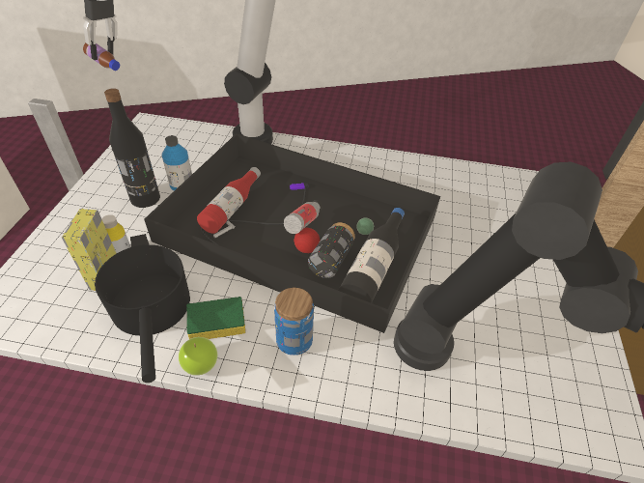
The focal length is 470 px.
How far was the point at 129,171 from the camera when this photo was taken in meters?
1.135

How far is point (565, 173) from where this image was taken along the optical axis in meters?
0.598

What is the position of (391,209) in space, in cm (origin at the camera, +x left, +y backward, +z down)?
(-18.6, -124.6, -8.6)

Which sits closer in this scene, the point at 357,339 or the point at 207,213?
the point at 357,339

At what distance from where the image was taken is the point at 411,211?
124.2 centimetres

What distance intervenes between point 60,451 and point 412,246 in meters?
1.399

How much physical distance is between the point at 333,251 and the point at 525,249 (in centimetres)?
47.0

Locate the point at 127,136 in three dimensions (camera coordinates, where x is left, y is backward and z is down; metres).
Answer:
(0.444, -1.081, -0.239)

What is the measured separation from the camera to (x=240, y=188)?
1.193 meters

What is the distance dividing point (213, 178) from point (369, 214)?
0.441 m

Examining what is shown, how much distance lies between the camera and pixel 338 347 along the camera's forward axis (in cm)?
94.6

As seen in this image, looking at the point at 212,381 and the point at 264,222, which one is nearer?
the point at 212,381

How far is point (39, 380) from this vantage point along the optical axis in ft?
5.801

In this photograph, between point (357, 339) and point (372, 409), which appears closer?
point (372, 409)

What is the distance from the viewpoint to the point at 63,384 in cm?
175.8

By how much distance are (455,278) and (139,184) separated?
0.809 m

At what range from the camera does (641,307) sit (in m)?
0.639
